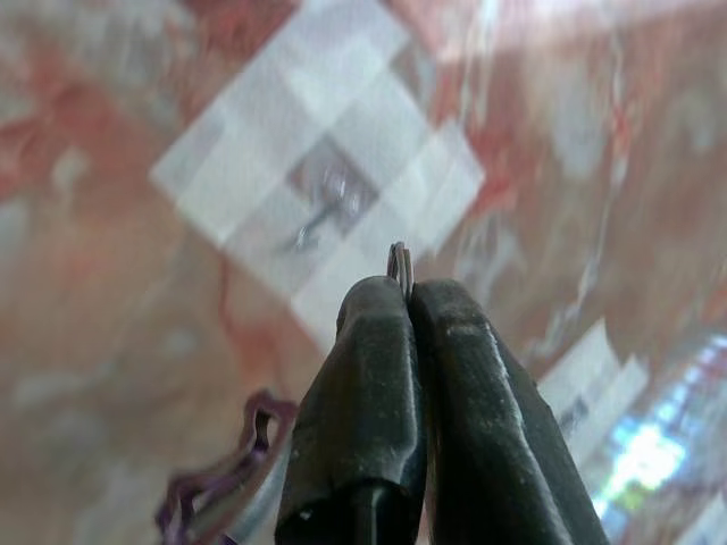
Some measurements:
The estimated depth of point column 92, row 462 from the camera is 181 mm.
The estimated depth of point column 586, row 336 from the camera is 281 mm.
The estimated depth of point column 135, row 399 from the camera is 180 mm.
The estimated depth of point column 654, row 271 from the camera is 291 mm.
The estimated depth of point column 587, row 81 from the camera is 220 mm.
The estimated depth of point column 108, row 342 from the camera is 169 mm.
